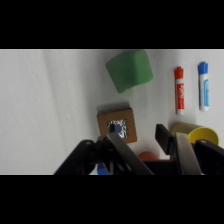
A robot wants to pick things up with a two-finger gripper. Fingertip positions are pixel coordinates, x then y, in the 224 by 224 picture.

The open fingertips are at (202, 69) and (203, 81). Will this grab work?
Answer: No

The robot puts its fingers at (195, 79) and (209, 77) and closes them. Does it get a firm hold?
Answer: Yes

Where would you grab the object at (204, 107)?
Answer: [[195, 88], [210, 85]]

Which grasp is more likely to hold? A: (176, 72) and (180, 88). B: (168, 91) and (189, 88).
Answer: B

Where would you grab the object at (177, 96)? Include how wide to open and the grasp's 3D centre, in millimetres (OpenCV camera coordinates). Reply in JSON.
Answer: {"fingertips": [[171, 92], [185, 91]], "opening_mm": 40, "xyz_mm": [179, -59, 328]}

